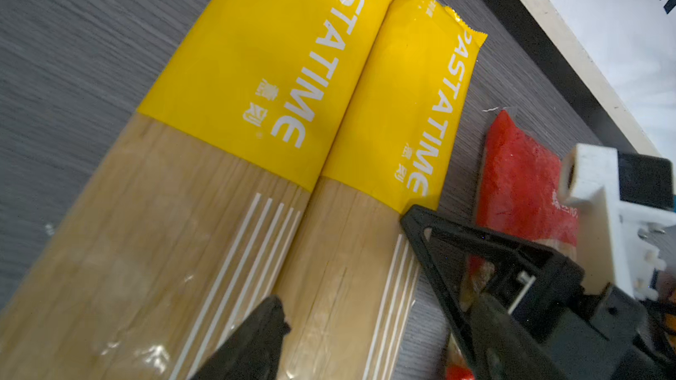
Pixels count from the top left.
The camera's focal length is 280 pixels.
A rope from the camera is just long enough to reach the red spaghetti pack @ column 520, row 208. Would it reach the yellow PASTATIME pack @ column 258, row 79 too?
Yes

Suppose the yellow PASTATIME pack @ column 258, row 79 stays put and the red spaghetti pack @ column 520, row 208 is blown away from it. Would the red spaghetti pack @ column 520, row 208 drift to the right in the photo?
Yes

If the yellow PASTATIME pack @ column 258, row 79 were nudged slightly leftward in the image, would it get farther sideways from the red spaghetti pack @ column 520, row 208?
Yes

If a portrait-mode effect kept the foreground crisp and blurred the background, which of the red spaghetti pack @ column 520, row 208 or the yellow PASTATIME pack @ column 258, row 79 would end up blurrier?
The red spaghetti pack

